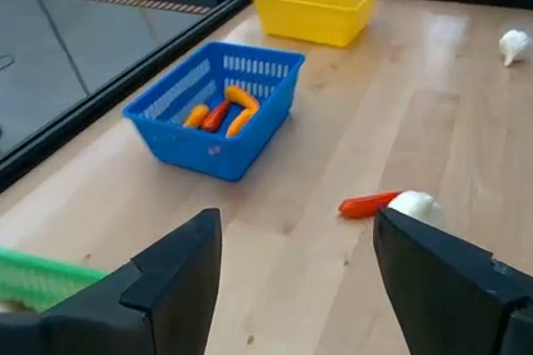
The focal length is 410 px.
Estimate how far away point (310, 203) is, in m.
0.33
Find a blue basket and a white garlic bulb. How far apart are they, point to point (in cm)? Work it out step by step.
Blue basket: at (261, 69), depth ~ 42.6 cm
White garlic bulb: at (515, 40), depth ~ 46.5 cm
Difference in the image plane ~ 29.6 cm
Depth difference = 46.5 - 42.6 = 3.9 cm
Total distance = sqrt(difference in the image plane**2 + depth difference**2) = sqrt(29.6**2 + 3.9**2) = 29.9 cm
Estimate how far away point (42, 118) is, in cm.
202.8
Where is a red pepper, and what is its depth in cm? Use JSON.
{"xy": [213, 121], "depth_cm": 40.5}
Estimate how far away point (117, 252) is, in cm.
30.1
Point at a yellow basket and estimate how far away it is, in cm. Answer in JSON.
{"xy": [314, 8], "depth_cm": 51.1}
